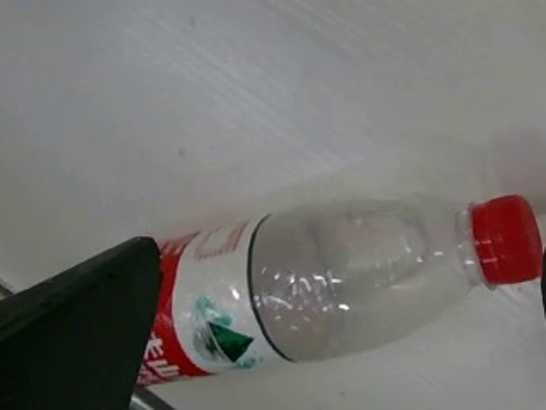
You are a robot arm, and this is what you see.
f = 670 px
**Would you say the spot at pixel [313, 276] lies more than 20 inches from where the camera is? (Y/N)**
N.

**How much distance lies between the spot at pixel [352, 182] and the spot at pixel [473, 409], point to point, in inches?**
4.7 inches.

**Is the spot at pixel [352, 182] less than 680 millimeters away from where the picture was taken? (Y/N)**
Y.

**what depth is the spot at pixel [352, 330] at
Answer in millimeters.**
310 millimeters.

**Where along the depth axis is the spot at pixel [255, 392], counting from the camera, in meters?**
0.350 meters.

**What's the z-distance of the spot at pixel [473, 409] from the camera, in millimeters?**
300 millimeters.

